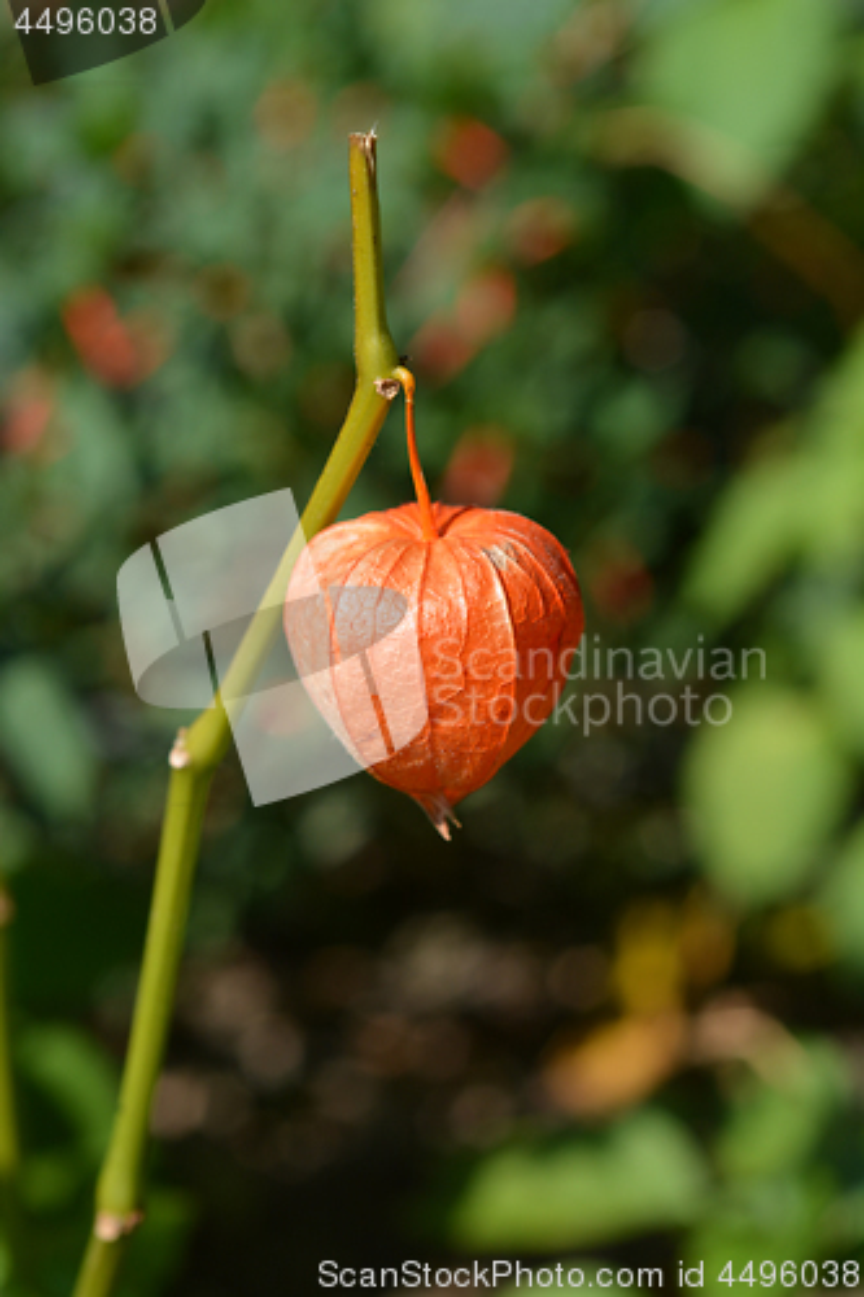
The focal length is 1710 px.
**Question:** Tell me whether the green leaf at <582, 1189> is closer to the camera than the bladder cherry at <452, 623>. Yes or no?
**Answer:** No.

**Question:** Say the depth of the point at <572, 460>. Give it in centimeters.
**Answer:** 53.4 centimeters, roughly.

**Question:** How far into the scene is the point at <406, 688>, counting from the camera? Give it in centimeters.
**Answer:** The point at <406, 688> sits about 24.0 centimeters away.

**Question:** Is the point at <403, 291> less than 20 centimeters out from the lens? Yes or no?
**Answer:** No.

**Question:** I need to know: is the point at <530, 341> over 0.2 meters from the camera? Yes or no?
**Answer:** Yes.

